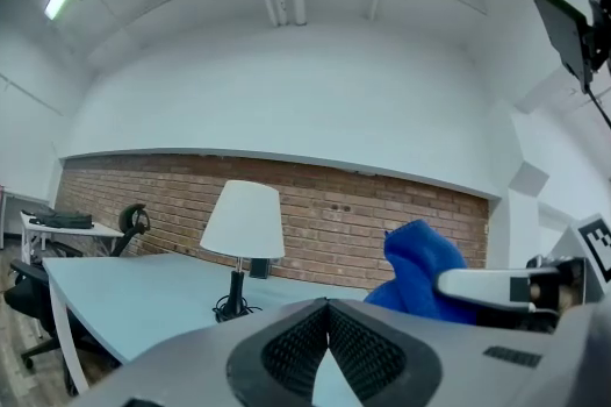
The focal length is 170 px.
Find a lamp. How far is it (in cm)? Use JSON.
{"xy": [243, 228], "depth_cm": 36.3}
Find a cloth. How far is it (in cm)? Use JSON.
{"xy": [416, 251], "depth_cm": 14.5}
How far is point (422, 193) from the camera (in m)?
1.046
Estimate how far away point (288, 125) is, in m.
0.942
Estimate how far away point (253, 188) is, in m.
0.390
